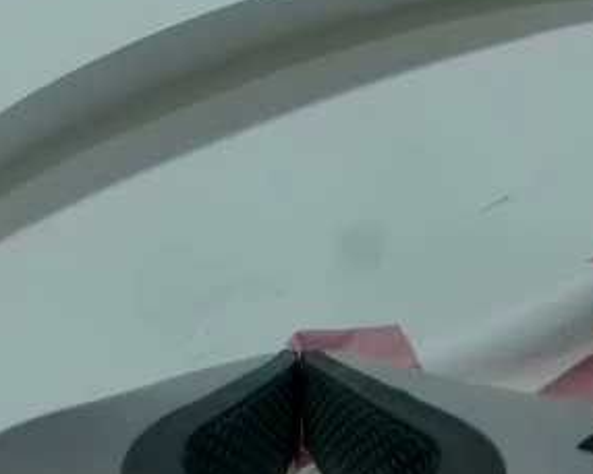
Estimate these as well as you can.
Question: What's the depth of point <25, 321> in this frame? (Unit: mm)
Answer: 518 millimetres.

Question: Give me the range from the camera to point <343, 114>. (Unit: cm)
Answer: 57.5 centimetres.

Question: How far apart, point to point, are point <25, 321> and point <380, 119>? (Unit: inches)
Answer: 32.8 inches.

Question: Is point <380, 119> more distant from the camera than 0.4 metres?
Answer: Yes.

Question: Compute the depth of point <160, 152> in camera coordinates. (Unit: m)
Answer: 0.551 metres.

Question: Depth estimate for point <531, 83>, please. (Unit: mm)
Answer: 609 millimetres.

